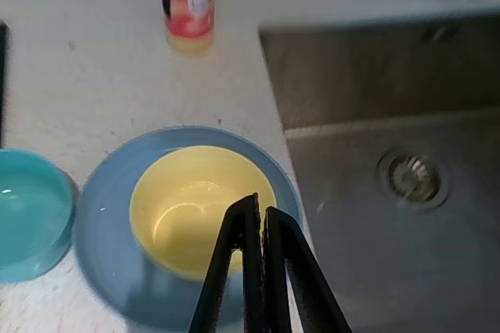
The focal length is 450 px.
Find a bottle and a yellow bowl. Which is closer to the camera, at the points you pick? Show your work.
Bottle: at (186, 7), depth: about 46.7 cm
Yellow bowl: at (201, 178), depth: about 42.1 cm
Compare the depths: 42.1 < 46.7
Closer to the camera: yellow bowl
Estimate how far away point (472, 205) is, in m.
0.690
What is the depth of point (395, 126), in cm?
75.2
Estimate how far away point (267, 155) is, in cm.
43.9
